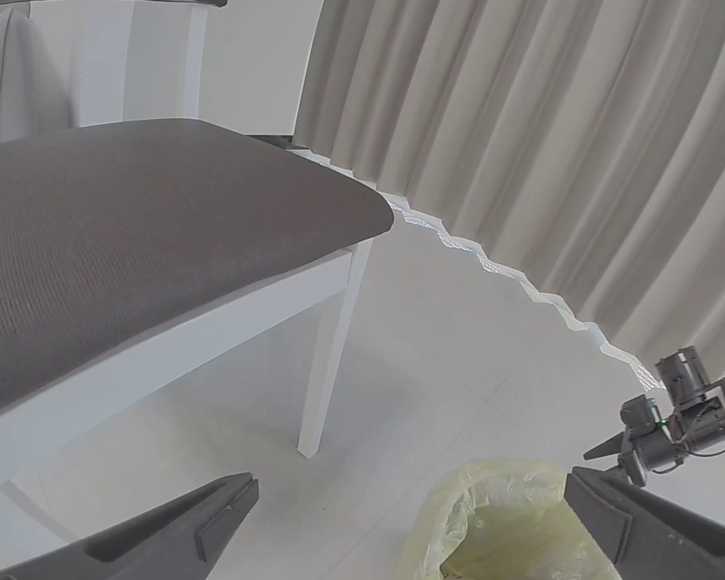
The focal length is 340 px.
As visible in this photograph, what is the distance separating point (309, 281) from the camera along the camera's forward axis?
0.280m

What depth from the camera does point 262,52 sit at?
159.3 cm

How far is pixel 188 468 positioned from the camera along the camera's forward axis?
1.537 feet

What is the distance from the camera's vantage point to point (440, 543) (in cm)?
24.8

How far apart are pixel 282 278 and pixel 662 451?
435mm

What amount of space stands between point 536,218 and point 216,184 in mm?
1301

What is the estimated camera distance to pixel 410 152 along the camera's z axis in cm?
157.1

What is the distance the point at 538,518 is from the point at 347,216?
406mm

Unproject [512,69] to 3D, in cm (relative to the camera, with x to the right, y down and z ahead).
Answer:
(56.5, -88.2, 110.8)

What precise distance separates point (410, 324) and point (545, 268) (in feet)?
2.327

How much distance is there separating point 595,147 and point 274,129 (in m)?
1.729

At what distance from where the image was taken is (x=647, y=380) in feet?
3.190

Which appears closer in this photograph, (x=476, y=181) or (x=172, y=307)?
(x=172, y=307)

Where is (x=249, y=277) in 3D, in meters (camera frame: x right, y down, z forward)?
(-0.065, -0.007, 0.192)

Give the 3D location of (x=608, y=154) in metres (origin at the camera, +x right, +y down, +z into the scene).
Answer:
(0.857, -0.501, 0.964)

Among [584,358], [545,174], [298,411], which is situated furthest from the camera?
[545,174]

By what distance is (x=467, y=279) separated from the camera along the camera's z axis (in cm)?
123.6

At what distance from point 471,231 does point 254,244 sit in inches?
55.33

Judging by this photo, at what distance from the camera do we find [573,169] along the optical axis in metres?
1.110

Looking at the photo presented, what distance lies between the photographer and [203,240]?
185 millimetres

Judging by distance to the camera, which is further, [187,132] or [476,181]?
[476,181]

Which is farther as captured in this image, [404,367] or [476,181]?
[476,181]

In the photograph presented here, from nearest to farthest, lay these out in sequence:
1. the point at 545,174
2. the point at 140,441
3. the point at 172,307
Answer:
the point at 172,307
the point at 140,441
the point at 545,174
